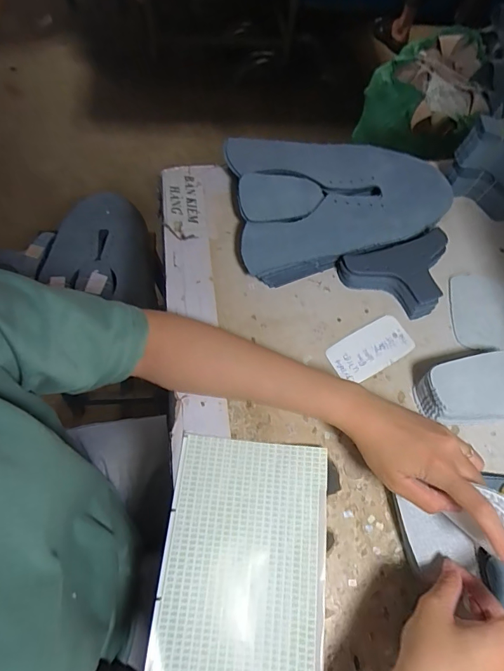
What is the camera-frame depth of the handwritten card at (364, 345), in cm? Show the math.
Opposite edges: (335, 372), (404, 329)
Actual size across the view: about 9.4 cm
Size in pixels = sqrt((404 - 335)^2 + (372 - 329)^2) = 81 px
Focal length: about 390 px
Depth = focal length * actual size / size in pixels = 390 * 9.4 / 81 = 45.3 cm
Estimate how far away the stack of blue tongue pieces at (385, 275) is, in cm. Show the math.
Opposite edges: (336, 262), (436, 262)
Actual size across the view: about 12.2 cm
Size in pixels = 436 - 336 = 100 px
Depth = focal length * actual size / size in pixels = 390 * 12.2 / 100 = 47.6 cm
